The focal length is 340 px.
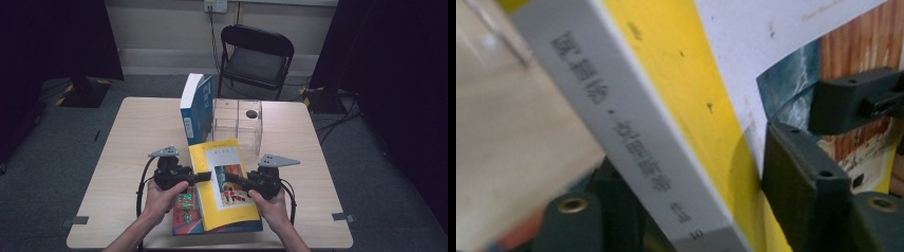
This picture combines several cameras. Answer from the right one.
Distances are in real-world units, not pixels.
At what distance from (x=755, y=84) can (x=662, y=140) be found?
5.3 centimetres

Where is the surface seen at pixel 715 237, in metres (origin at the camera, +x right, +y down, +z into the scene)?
(0.010, 0.032, 0.095)

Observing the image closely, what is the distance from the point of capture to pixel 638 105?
7.4 cm

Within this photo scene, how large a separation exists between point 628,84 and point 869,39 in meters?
0.12

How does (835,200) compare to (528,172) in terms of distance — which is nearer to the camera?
(835,200)

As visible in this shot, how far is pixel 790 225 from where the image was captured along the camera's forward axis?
0.279ft

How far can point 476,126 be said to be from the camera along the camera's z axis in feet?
0.75

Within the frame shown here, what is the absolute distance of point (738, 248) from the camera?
98mm

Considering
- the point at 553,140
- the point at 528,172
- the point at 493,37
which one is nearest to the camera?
the point at 528,172

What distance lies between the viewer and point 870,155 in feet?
0.58

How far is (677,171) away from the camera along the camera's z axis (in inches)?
3.28

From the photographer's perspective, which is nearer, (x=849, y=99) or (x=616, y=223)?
(x=616, y=223)

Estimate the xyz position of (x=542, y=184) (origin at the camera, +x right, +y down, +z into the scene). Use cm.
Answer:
(-9.3, 4.0, 22.5)

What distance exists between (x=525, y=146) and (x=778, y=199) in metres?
0.20

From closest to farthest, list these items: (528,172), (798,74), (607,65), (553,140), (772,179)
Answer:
(607,65) → (772,179) → (798,74) → (528,172) → (553,140)

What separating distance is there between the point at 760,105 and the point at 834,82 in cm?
3.7

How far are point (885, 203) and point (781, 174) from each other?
0.96 inches

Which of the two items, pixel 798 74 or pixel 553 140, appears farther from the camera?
pixel 553 140

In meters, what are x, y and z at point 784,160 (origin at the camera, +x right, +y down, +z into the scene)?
(0.027, 0.009, 0.087)

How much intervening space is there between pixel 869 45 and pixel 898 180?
0.335 feet

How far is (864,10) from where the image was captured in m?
0.14

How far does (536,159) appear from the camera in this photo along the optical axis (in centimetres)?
23.6

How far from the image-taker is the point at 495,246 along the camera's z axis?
18.5 centimetres
